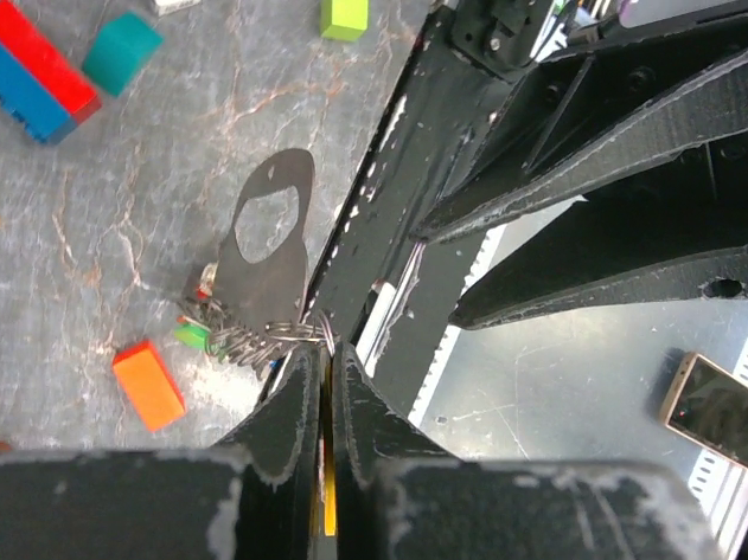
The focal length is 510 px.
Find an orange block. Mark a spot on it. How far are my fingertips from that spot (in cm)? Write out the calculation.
Where the fingertips would meet: pixel (327, 349), depth ≈ 14.9 cm
Orange block: pixel (149, 387), depth ≈ 31.9 cm
Ahead = object depth - fingertip depth = 31.9 - 14.9 = 17.0 cm
Right of the fingertips ≈ -11.3 cm
Down from the fingertips ≈ 4.5 cm
Straight-line distance = √(ahead² + right² + down²) = √(17.0² + (-11.3)² + 4.5²) = 20.9 cm
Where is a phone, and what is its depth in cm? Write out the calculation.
Location: (715, 411)
Opposite edges: (703, 445), (737, 380)
Apparent span = √((737 - 703)² + (445 - 380)²) = 73 px
Real span ≈ 7.6 cm
Distance = focal length · real span / apparent span = 510 · 7.6 / 73 = 53.1 cm
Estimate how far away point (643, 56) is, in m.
0.147
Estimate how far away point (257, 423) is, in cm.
8.7
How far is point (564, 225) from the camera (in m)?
0.189
